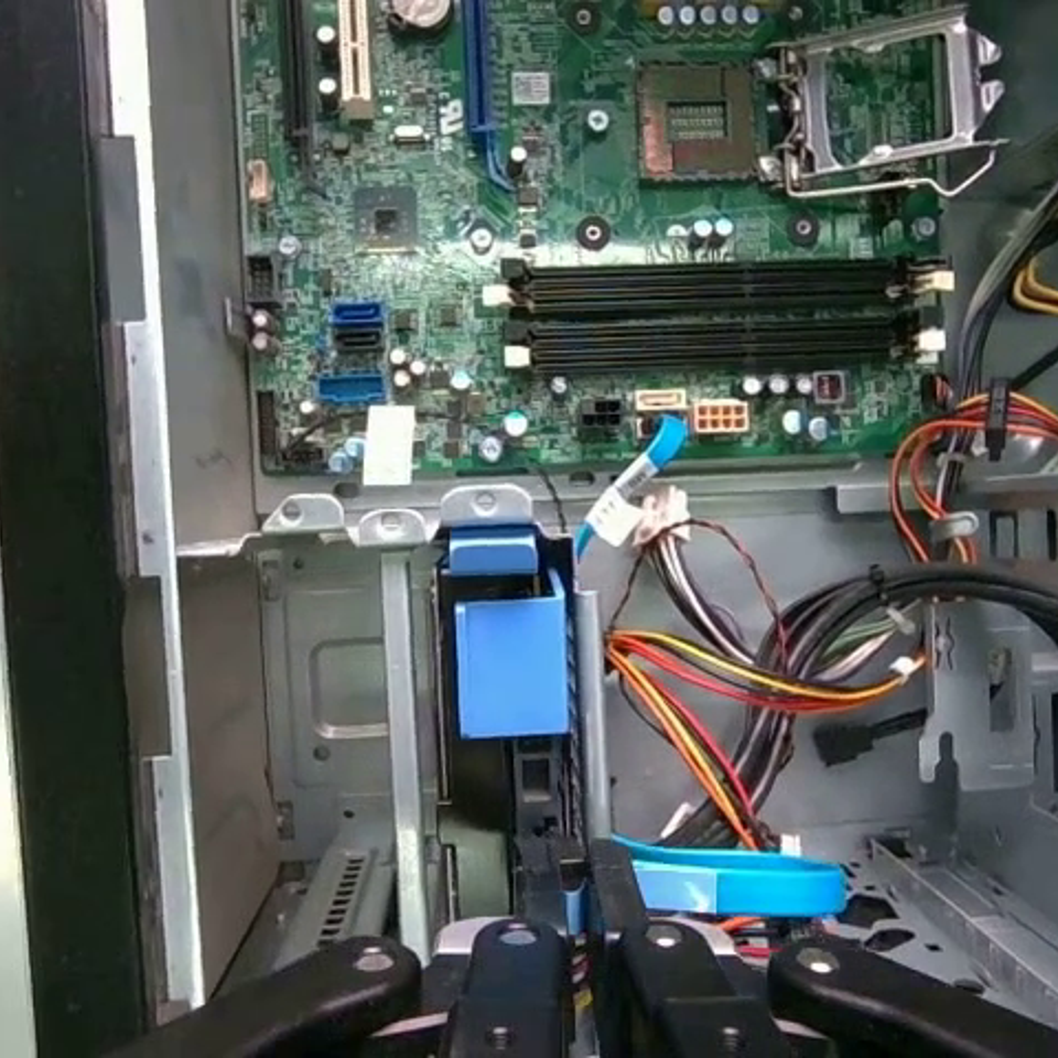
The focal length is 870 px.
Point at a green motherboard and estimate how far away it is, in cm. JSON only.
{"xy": [525, 230], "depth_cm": 30.2}
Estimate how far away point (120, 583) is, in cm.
14.8
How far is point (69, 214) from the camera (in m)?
0.144
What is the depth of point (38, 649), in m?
0.146
